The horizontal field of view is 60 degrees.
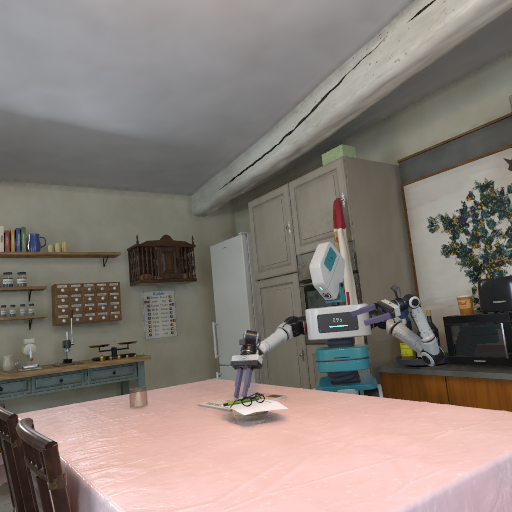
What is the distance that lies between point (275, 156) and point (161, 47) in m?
1.337

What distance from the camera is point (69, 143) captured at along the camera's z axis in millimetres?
3405

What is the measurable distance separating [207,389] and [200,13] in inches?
72.07

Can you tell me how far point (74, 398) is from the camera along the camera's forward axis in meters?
4.077

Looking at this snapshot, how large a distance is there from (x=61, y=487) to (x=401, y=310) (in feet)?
5.099

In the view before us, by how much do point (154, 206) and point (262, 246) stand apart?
158.5 cm

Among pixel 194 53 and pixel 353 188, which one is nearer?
pixel 194 53

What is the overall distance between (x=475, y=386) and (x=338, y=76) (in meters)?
1.929

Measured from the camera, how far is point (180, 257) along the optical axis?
180.64 inches

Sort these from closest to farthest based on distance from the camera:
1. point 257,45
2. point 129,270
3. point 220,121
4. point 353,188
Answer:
point 257,45 < point 353,188 < point 220,121 < point 129,270

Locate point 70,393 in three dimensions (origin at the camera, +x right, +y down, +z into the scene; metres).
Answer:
(-1.687, 1.251, 4.066)

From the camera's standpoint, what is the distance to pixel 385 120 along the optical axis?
3488mm

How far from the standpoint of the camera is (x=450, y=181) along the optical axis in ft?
9.825

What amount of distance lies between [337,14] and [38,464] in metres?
2.245

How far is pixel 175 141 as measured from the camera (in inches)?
139.96

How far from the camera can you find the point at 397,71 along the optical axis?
7.639 feet

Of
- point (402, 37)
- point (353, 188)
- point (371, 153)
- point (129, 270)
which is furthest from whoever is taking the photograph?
point (129, 270)

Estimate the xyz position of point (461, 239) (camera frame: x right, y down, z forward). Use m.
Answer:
(1.348, -0.108, 2.931)

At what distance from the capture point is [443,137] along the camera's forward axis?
121.04 inches

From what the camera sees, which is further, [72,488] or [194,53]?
[194,53]

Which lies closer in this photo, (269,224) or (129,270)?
(269,224)

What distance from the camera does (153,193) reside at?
4846 millimetres

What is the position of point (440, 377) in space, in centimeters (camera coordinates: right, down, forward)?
(104.0, 68.5, 252.0)
